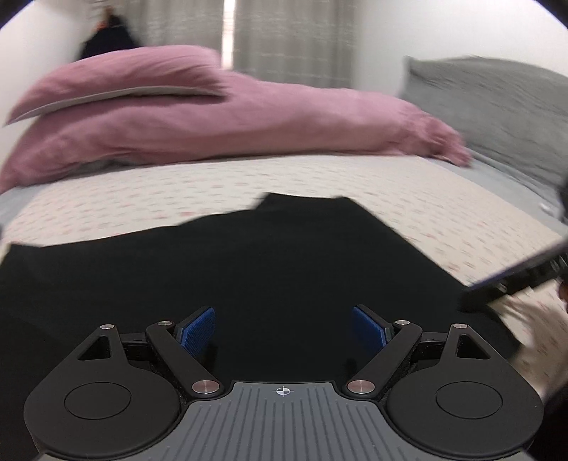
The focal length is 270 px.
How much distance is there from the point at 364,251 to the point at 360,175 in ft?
1.07

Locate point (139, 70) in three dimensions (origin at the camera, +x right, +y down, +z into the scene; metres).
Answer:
(-0.336, -0.398, 0.441)

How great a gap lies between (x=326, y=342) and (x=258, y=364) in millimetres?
43

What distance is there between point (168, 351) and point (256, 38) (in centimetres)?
245.2

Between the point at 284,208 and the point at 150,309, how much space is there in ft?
0.66

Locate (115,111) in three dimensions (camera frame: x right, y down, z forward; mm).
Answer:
(-385, -299, 453)

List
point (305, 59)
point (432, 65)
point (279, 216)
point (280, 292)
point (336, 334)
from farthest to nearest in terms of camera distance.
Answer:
point (305, 59) → point (432, 65) → point (279, 216) → point (280, 292) → point (336, 334)

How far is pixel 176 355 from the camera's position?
2.84 inches

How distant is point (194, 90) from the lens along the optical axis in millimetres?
521

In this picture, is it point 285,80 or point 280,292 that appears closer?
point 280,292

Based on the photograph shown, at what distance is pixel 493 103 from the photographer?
876 millimetres

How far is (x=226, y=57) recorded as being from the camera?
1768 millimetres

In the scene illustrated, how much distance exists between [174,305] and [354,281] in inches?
5.37

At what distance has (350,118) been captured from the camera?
0.67 m

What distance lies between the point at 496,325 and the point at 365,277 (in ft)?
0.41

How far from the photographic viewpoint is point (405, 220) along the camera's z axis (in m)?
0.33

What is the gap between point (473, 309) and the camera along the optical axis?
0.574 ft

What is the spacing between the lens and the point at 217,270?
209mm

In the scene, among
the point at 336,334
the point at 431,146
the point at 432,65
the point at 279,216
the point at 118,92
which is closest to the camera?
the point at 336,334

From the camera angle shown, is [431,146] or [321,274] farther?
[431,146]

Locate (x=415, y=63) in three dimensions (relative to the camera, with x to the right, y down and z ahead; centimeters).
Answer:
(87.7, -122.2, 132.0)

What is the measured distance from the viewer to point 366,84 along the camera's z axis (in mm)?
2012
